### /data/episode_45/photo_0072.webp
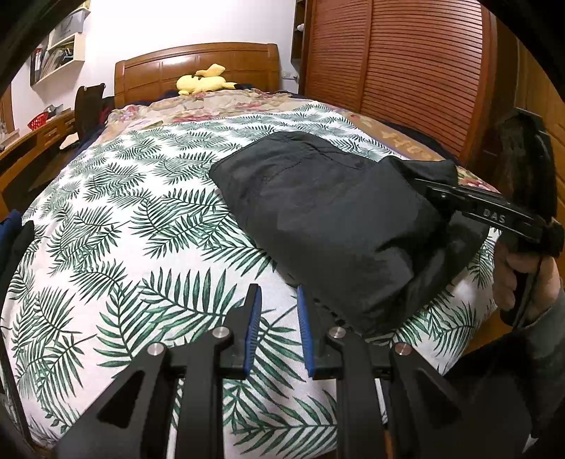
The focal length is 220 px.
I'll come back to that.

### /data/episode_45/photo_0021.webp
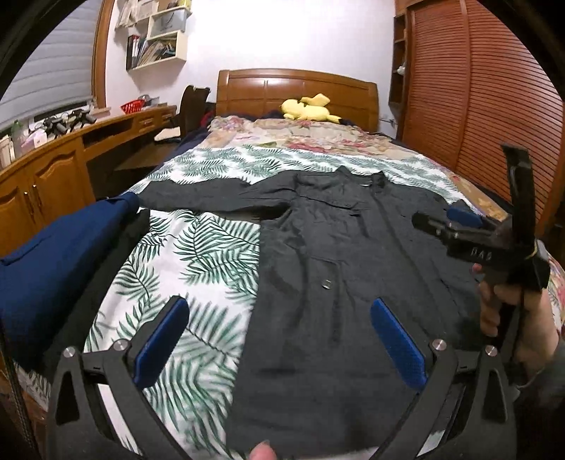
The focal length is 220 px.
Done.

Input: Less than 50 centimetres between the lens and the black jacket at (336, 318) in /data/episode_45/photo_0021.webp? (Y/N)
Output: Y.
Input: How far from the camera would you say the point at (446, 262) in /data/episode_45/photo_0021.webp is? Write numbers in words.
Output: Thirty-one centimetres.
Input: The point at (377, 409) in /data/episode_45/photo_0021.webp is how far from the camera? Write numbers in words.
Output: Thirteen centimetres.
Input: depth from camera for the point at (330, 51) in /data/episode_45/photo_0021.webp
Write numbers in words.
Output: One hundred forty centimetres.
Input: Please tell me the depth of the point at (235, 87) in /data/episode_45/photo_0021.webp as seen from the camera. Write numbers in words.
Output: One hundred fifty-one centimetres.
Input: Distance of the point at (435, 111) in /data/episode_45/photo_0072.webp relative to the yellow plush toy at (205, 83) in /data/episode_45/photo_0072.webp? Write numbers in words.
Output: One hundred forty-nine centimetres.
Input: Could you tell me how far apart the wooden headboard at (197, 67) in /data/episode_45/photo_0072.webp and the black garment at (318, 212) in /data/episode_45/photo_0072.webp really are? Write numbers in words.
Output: One hundred eighty-five centimetres.
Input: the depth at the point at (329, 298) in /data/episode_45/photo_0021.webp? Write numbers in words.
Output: Twenty-five centimetres.
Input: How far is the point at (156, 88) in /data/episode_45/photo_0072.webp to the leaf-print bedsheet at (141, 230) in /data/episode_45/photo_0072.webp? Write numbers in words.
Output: One hundred sixty-eight centimetres.
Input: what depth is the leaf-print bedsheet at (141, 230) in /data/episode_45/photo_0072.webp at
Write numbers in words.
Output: Twenty-seven centimetres.
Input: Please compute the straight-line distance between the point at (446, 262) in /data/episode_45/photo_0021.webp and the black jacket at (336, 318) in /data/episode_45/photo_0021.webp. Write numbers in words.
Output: Twenty-six centimetres.
